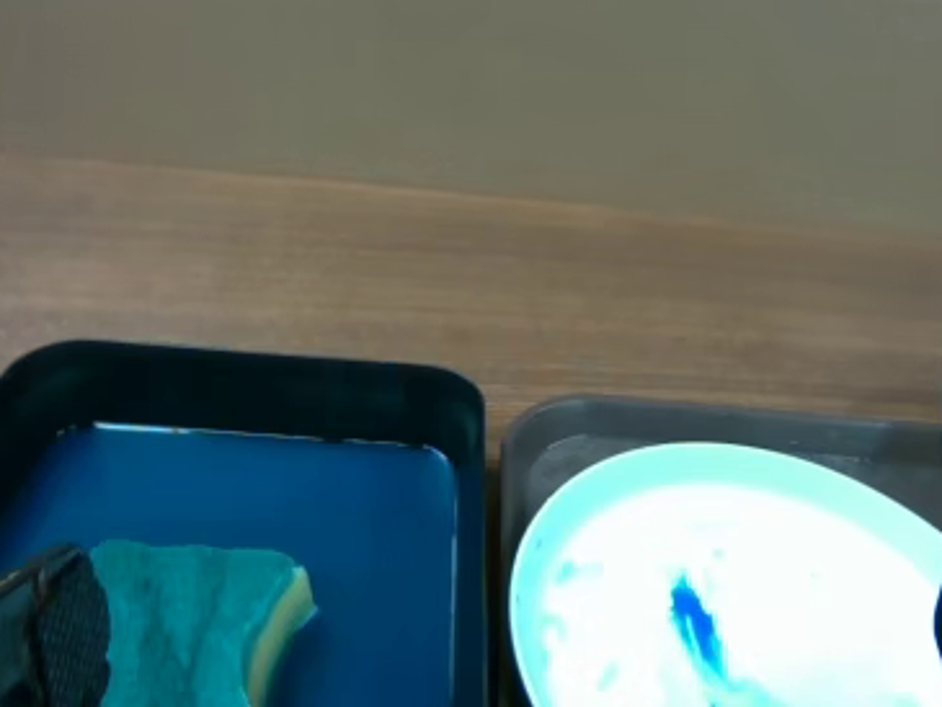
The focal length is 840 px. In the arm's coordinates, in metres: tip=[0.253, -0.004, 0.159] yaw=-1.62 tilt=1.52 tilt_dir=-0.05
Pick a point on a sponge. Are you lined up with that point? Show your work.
Sponge: at (207, 607)
Where the gripper would land if lowered vertically: below the image
Error right in the image ≈ -0.076 m
Error up in the image ≈ 0.103 m
Image right, in the arm's axes = (cos(yaw), sin(yaw)) = (cos(-1.62), sin(-1.62)) = (-0.049, -0.999)
Image up, in the arm's axes = (-sin(yaw), cos(yaw)) = (0.999, -0.049)
Move = error right × image right + error up × image up = -0.076 × (-0.049, -0.999) + 0.103 × (0.999, -0.049) = (0.107, 0.071) m
Goal = tip + move = (0.253, -0.004) + (0.107, 0.071) = (0.360, 0.067) m
Distance to move = √(0.107² + 0.071²) = 0.128 m
Lined up (within 0.02 m)? 0.128 ≥ 0.02, so no
